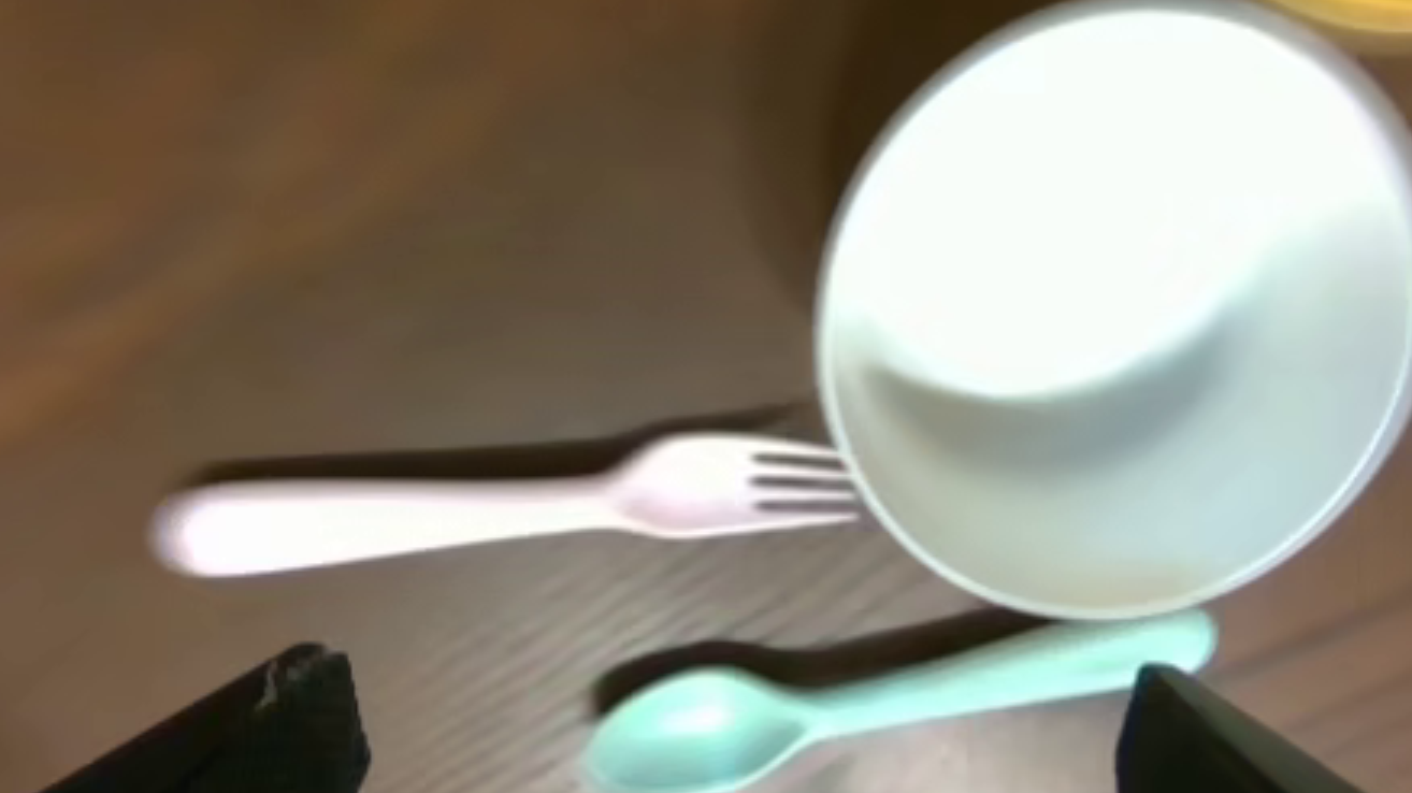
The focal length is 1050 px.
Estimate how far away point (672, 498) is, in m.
0.246
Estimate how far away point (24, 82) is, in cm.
22.5
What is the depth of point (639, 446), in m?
0.249
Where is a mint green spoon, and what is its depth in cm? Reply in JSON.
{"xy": [704, 733], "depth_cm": 25.9}
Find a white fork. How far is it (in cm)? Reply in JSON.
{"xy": [710, 481], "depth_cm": 24.7}
